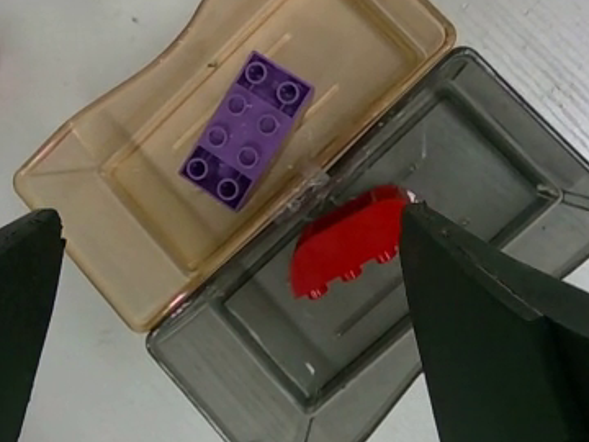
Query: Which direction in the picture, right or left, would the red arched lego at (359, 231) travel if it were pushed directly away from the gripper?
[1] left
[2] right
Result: 2
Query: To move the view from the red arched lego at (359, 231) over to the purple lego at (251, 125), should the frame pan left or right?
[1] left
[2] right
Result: 1
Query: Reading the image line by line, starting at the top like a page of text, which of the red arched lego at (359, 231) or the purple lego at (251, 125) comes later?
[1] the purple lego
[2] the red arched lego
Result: 2
